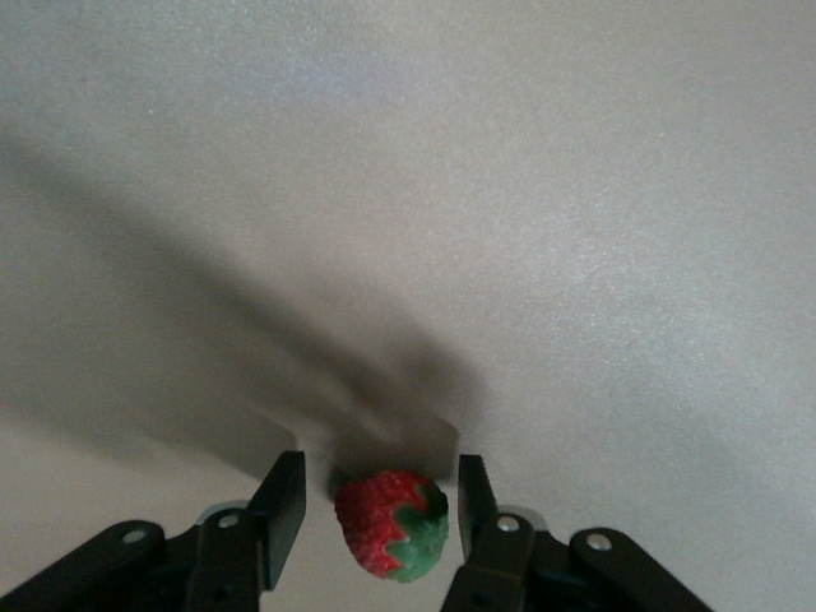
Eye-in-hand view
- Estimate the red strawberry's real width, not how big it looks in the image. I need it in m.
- 0.031 m.
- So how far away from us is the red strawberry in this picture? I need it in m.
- 0.135 m.
